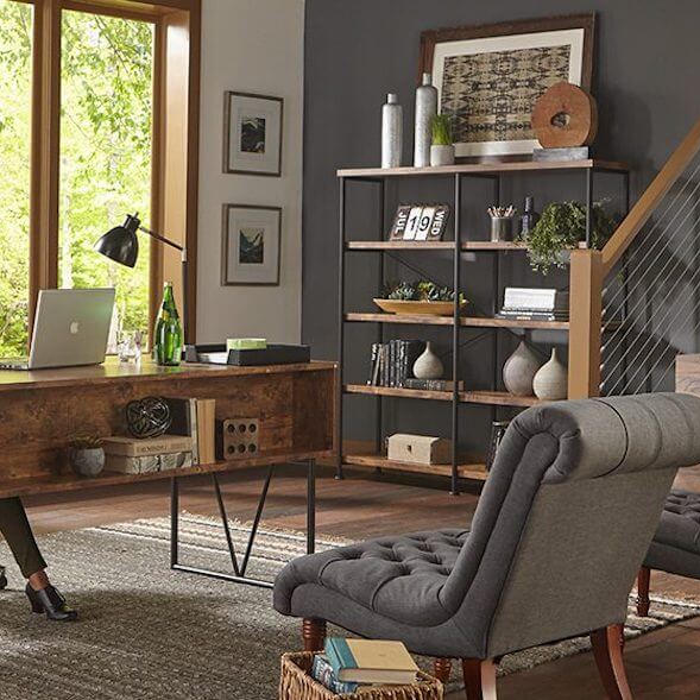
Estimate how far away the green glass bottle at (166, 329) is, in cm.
518.4
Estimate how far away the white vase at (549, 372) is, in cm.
752.0
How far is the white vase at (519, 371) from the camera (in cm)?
773.8
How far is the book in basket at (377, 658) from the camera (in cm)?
327.9
